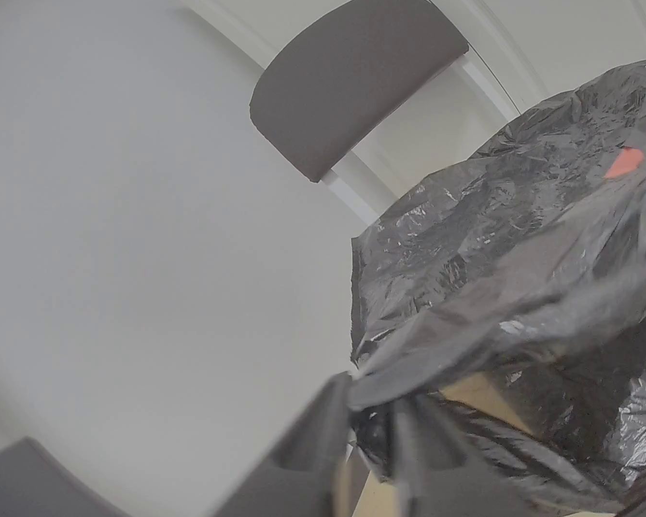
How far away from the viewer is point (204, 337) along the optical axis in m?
0.533

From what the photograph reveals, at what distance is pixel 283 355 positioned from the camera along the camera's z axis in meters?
0.616

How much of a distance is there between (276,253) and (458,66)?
611 millimetres

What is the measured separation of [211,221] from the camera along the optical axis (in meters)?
0.619

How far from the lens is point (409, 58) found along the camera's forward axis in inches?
12.60

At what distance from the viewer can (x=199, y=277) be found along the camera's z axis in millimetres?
565

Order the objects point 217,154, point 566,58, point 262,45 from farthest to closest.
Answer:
point 217,154
point 262,45
point 566,58

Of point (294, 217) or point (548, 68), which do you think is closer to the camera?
point (548, 68)

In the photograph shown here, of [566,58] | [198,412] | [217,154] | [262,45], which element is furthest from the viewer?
[217,154]

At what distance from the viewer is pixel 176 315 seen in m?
0.513

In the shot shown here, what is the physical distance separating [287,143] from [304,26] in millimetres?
370

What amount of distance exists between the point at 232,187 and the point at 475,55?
2.180ft

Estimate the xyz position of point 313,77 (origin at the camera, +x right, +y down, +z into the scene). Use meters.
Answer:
(-0.025, -0.278, 0.336)

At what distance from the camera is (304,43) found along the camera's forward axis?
326mm

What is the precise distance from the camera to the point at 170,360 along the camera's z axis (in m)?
0.456

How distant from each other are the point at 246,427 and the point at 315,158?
0.576m

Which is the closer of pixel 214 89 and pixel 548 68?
pixel 548 68

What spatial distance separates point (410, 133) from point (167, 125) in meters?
0.623

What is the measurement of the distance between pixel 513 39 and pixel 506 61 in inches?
1.84

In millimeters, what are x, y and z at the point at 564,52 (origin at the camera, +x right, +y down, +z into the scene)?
(425, -386, 233)

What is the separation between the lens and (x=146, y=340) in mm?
399

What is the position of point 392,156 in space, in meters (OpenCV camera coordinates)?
(0.178, -0.270, 0.612)

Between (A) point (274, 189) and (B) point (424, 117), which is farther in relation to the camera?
(A) point (274, 189)
